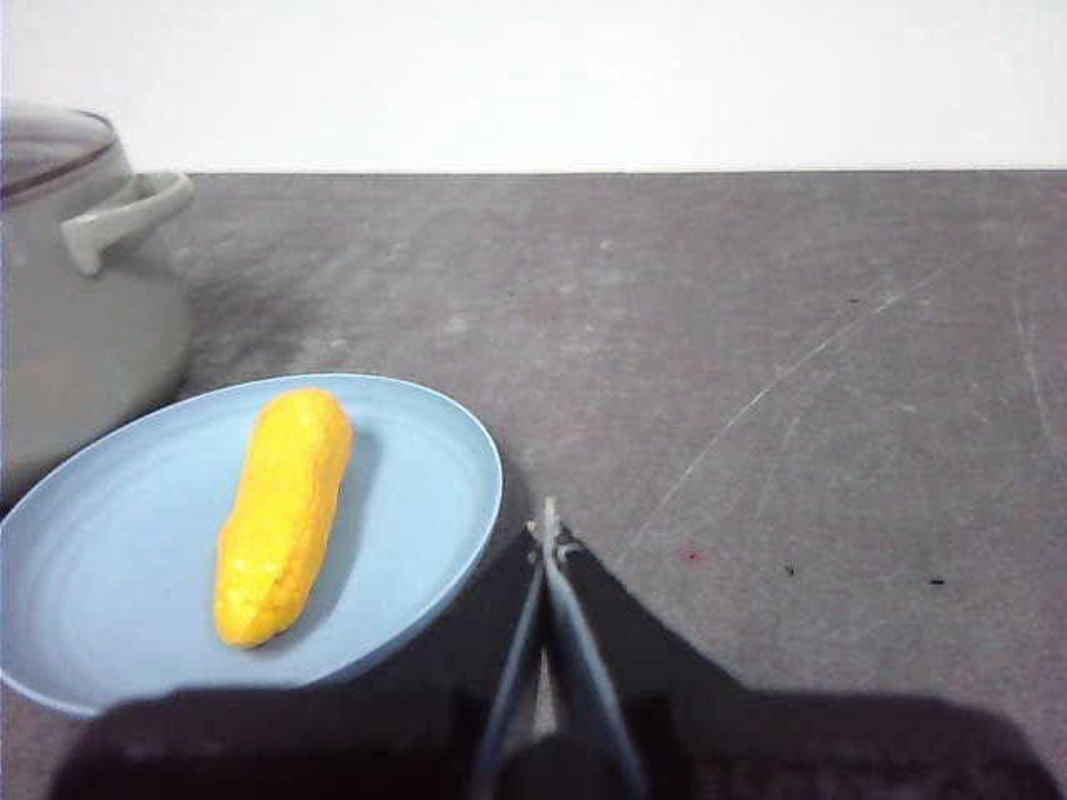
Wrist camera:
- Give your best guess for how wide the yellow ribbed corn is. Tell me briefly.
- About 0.04 m.
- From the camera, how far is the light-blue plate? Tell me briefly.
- Approximately 0.31 m.
